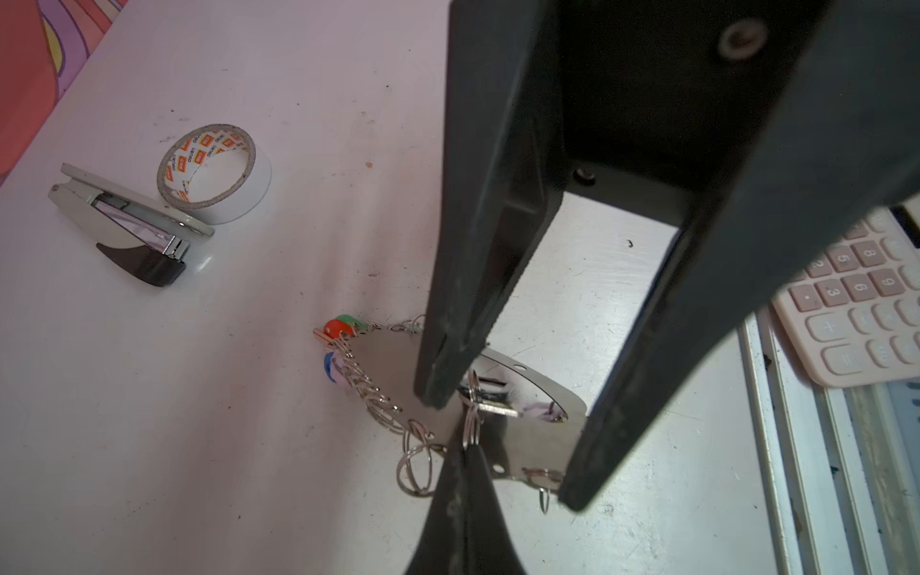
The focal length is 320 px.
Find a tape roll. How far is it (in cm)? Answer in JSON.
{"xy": [215, 170], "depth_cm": 32.4}
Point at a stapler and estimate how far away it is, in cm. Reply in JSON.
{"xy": [116, 214], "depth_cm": 28.1}
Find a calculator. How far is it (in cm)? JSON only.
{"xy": [845, 328], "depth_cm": 22.5}
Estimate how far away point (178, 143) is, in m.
0.31
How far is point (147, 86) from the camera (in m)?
0.37
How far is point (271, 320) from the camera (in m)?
0.27
